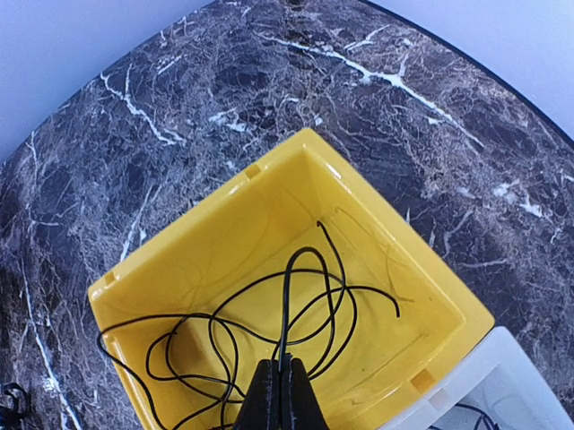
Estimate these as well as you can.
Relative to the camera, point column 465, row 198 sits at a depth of 18.7 centimetres.
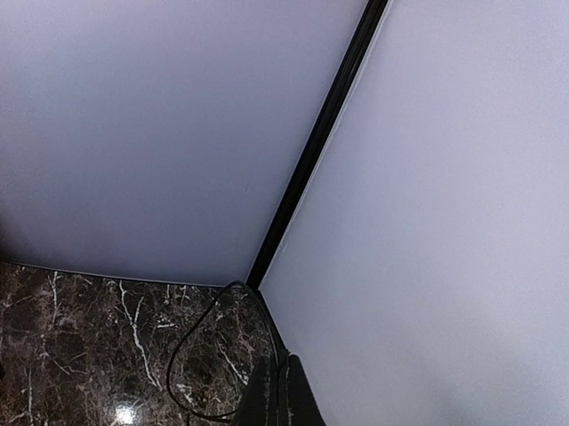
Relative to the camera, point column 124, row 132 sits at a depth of 53.3 centimetres.
